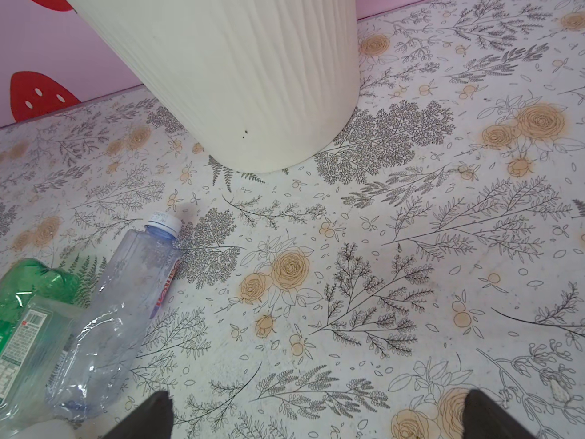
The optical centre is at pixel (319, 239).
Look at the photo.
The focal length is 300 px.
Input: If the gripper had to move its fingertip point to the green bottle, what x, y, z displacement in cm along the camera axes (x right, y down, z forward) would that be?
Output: -29.3, -1.1, 21.2
